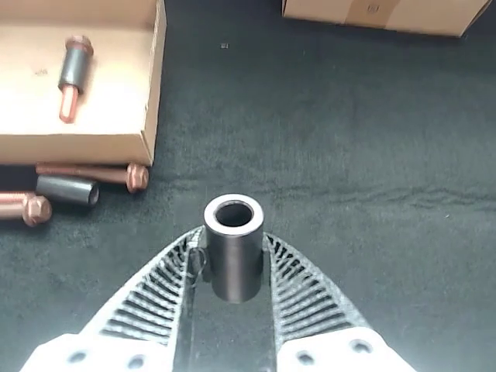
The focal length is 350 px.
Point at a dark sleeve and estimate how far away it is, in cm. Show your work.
Pixel: (234, 248)
Opposite edges: (206, 247), (262, 249)
Span in pixels = √((262 − 206)² + (249 − 247)²) = 56 px
True span ≈ 1.8 cm
Distance from the camera = focal length × true span / span in pixels = 350 × 1.8 / 56 = 11.2 cm
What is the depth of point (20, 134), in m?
0.216
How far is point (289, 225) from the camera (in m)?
0.251
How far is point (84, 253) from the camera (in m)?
0.231
